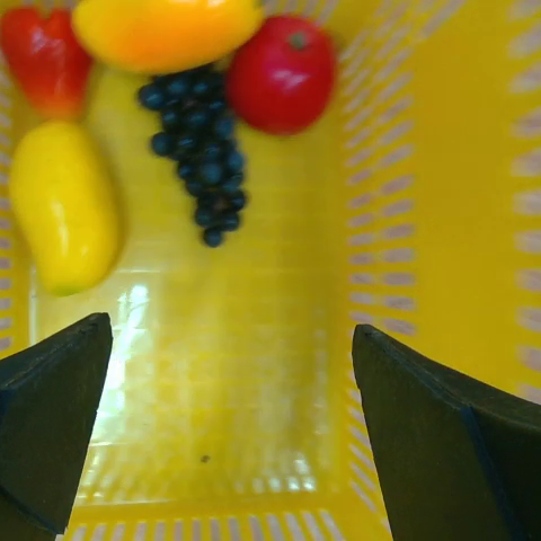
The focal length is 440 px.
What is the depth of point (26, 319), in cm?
33.6
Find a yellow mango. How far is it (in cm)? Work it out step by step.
Pixel: (63, 202)
Edge pixels: (35, 128), (97, 283)
Apparent span = sqrt((97 - 35)^2 + (283 - 128)^2) = 167 px
Real span: about 11.4 cm
Distance = focal length * real span / apparent span = 440 * 11.4 / 167 = 30.0 cm
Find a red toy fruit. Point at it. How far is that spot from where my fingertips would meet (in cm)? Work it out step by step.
Where the fingertips would meet: at (230, 329), depth: about 14.9 cm
Red toy fruit: at (282, 73), depth: about 28.8 cm
Ahead = object depth - fingertip depth = 28.8 - 14.9 = 13.9 cm
Right of the fingertips: about 3.4 cm
Down from the fingertips: about -15.0 cm
Straight-line distance = sqrt(ahead^2 + right^2 + down^2) = sqrt(13.9^2 + 3.4^2 + (-15.0)^2) = 20.7 cm
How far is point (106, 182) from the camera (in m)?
0.32
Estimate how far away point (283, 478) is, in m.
0.35
